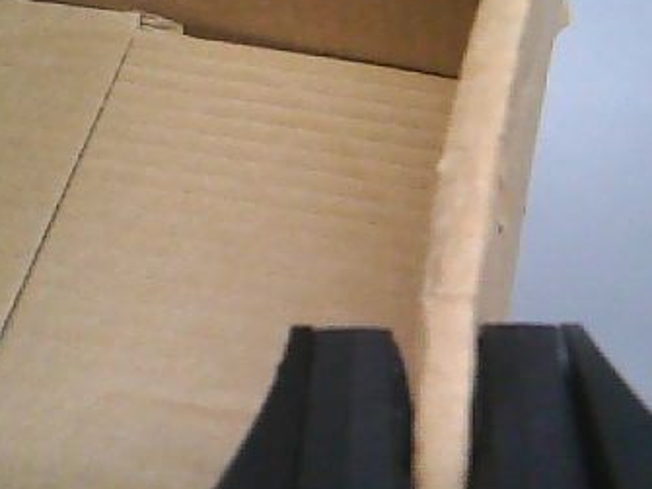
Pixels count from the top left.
> Would the spot at (201, 14) be more than 67 centimeters from the camera in this shot? Write 1 for yes and 0 for no.
0
> What's farther from the viewpoint: the spot at (265, 359) or the spot at (444, 408)?
spot at (265, 359)
> What's the camera depth reading for the spot at (16, 113)? Give it in centimetres. Digits only.
34.4
> Check: the spot at (273, 433) nearer than 4.2 centimeters to camera? Write 1 for yes and 0 for no.
0
> Tell me if the spot at (592, 371) is farther away than the spot at (306, 67). Write 1 for yes and 0 for no.
0
> Work out how far the spot at (201, 14) is from the spot at (306, 67). Give it in centimetres. Digits only.
4.1
